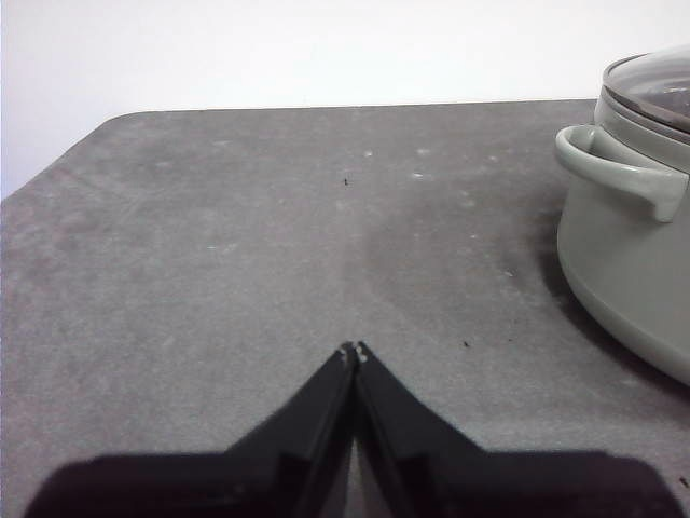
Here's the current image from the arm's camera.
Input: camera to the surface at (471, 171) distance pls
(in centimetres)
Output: about 53.3 cm
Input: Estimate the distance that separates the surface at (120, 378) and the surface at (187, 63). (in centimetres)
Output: about 55.3 cm
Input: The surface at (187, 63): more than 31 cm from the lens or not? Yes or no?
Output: yes
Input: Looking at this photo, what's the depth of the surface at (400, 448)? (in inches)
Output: about 3.1 in
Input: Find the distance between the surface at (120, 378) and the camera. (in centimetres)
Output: about 28.5 cm
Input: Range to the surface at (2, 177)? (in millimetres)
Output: about 766 mm
